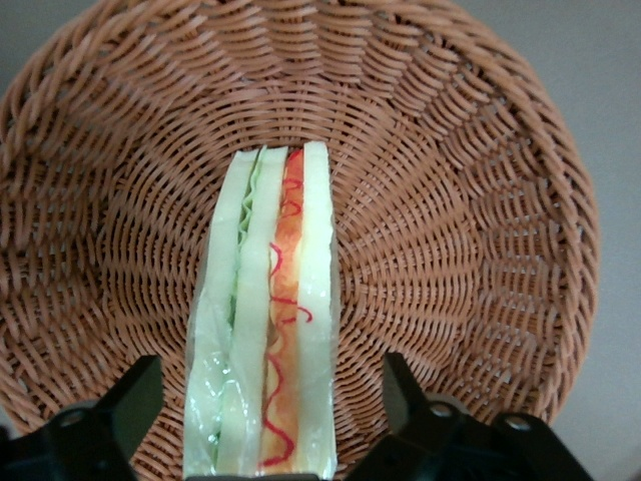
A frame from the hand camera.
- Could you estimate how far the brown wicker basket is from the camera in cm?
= 21.6
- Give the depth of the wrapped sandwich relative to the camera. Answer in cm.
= 13.3
